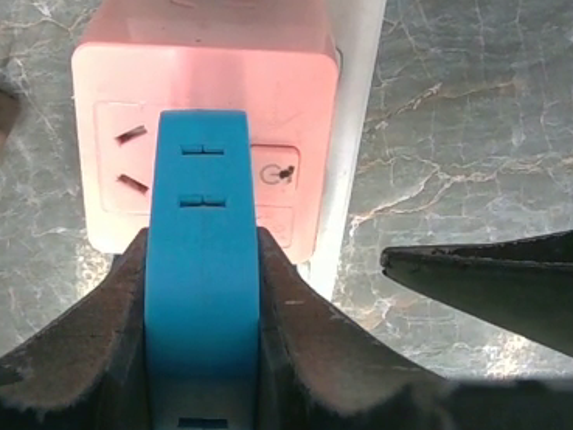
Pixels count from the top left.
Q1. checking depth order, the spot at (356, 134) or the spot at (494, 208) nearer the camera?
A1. spot at (356, 134)

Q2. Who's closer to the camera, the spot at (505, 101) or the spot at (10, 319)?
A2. spot at (505, 101)

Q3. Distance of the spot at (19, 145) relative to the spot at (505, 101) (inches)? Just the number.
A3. 7.3

